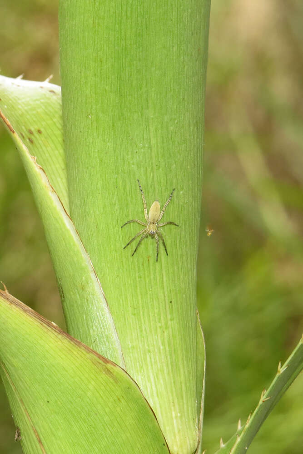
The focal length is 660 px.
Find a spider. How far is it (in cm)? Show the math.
Pixel: (151, 222)
Endpoints: (131, 256), (173, 189)
Apparent size = sqrt((173 - 131)^2 + (256 - 189)^2) = 79 px
Physical size ≈ 2.4 cm
Depth = focal length * physical size / apparent size = 660 * 2.4 / 79 = 20.1 cm
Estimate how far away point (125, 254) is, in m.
0.199
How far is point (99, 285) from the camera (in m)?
0.198
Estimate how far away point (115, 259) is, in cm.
19.9
